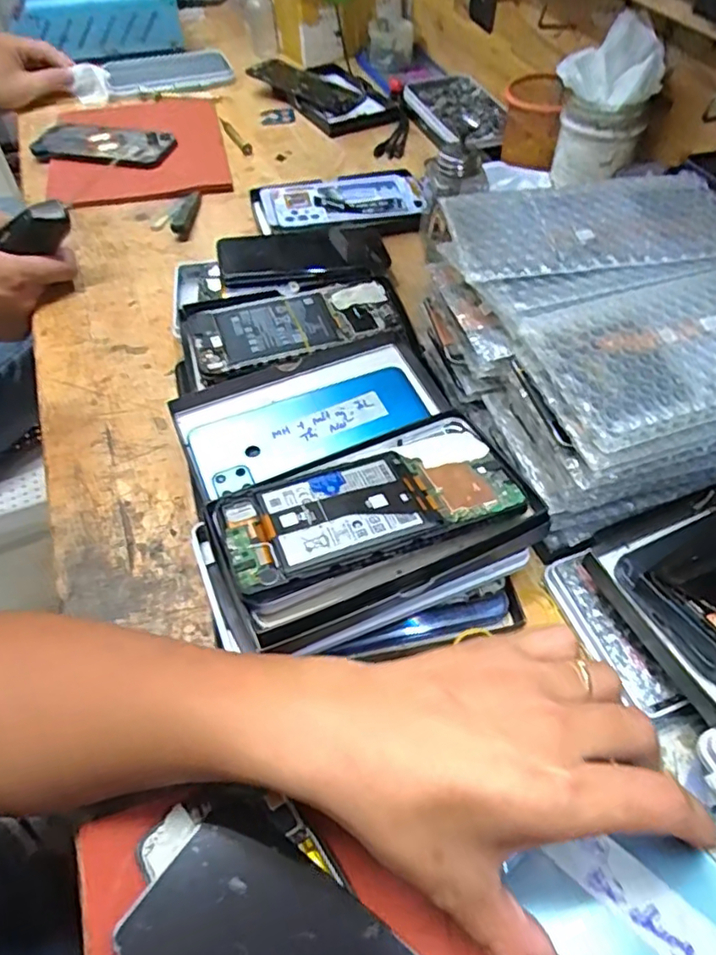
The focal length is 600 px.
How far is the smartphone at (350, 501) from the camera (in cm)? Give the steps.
Edge pixels: (224, 561), (502, 458)
Real size across the line of sight ≈ 16.6 cm
Size in the image = √((502 − 224)² + (561 − 458)²) = 296 px
Depth = focal length × real size ÷ size in the image = 600 × 16.6 ÷ 296 = 33.6 cm
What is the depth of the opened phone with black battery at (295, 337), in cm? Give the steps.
Edge pixels: (184, 350), (401, 304)
Real size across the line of sight ≈ 17.7 cm
Size in the image = √((401 − 184)² + (350 − 304)²) = 222 px
Depth = focal length × real size ÷ size in the image = 600 × 17.7 ÷ 222 = 47.8 cm
